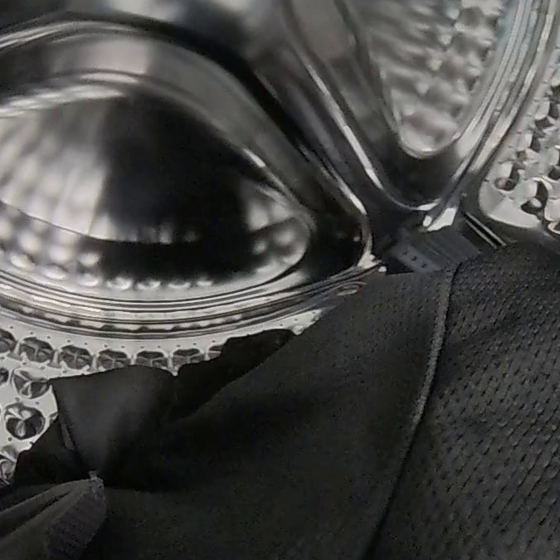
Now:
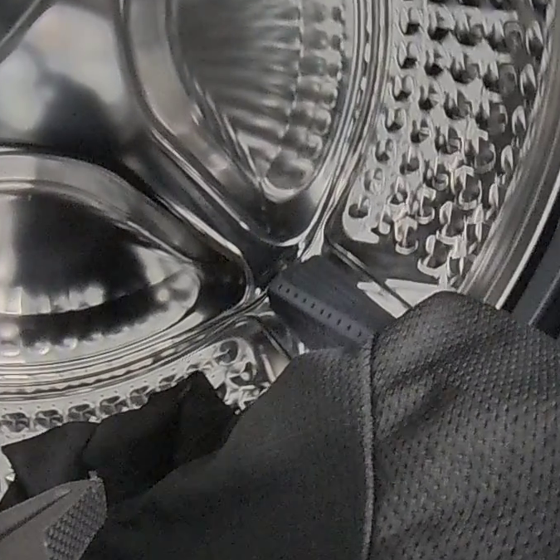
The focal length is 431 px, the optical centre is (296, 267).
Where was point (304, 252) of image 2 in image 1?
[433, 221]
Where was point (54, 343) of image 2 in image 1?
[137, 279]
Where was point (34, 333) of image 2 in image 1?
[117, 265]
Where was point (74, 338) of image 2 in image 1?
[159, 278]
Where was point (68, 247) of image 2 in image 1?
[170, 168]
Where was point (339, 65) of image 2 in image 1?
[499, 16]
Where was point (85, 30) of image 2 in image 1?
out of view
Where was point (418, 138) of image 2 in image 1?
out of view
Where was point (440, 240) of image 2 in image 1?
out of view
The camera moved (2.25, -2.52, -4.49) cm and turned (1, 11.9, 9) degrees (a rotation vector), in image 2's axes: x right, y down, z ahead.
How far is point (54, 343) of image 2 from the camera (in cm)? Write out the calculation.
Same point in image 1: (137, 279)
Lens distortion: too large to triangulate
Estimated depth ≈ 32.5 cm
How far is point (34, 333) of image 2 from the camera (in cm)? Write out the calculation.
Same point in image 1: (117, 265)
Lens distortion: too large to triangulate
Estimated depth ≈ 31.3 cm
